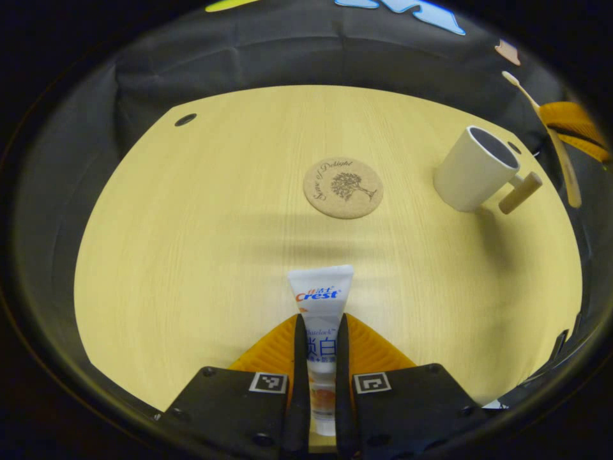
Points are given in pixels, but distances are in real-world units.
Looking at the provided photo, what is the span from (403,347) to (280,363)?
0.144 metres

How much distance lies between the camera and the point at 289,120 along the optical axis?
0.307 m

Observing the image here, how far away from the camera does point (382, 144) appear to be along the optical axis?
0.910 feet

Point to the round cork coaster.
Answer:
[343,188]

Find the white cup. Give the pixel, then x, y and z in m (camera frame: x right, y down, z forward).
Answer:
(475, 167), at (0.184, -0.081, 0.159)

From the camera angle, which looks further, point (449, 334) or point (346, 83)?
point (346, 83)

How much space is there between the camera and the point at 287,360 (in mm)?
82

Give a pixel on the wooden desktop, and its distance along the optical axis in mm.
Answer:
(200, 223), 227 mm

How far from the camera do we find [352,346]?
94 mm

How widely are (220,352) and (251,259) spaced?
120 mm

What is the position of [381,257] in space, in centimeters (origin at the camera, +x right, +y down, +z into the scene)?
(7.9, 3.2, 20.3)

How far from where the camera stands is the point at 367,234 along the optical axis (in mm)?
215

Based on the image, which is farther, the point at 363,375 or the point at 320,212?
the point at 320,212

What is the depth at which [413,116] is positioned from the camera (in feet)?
1.037

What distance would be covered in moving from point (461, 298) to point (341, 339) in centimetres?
17.6

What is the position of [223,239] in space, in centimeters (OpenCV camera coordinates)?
(-9.4, 1.2, 21.7)

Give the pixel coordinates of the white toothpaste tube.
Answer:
(320,300)

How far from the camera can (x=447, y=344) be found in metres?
0.148

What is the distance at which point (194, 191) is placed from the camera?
0.249 m

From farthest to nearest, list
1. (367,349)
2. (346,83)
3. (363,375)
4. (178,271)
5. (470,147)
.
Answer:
(346,83) → (178,271) → (470,147) → (367,349) → (363,375)

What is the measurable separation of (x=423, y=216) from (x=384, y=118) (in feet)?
0.773
